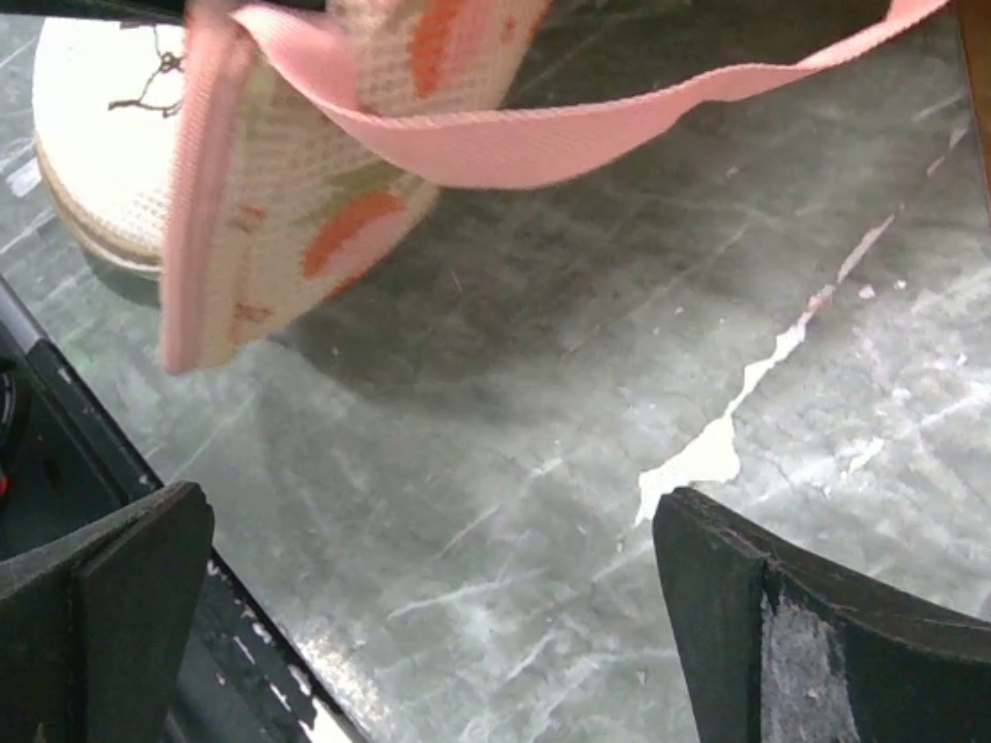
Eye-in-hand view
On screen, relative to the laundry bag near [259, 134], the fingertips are lower.
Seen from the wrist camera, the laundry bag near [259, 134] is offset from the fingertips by 0.04 m left.
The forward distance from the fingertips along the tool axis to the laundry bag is 0.07 m.
